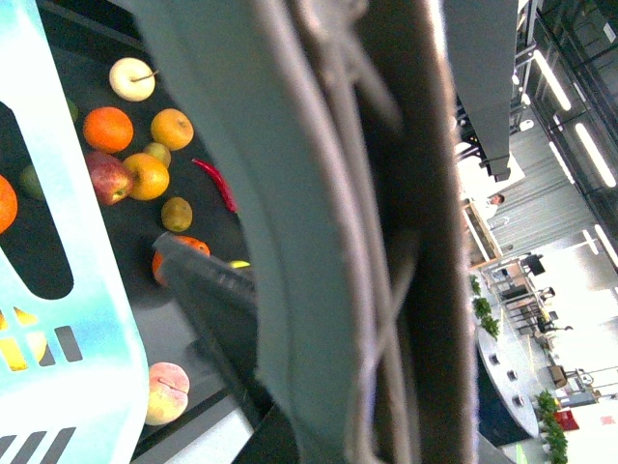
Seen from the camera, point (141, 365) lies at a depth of 19.7 centimeters.
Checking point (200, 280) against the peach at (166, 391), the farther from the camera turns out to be the peach at (166, 391).
